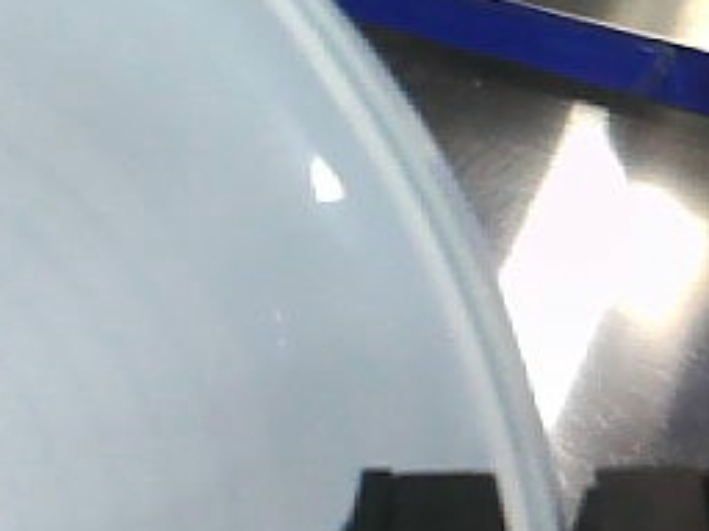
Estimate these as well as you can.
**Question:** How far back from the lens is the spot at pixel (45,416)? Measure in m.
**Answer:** Close to 0.152 meters.

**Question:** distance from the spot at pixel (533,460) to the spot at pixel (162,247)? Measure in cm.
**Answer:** That's roughly 5.3 centimeters.

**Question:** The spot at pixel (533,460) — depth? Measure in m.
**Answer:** That's 0.104 meters.

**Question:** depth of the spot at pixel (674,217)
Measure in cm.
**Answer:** 54.8 centimeters.

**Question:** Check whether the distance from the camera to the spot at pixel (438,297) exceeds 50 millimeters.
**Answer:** yes

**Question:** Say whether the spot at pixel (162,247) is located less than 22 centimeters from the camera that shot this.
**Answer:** yes

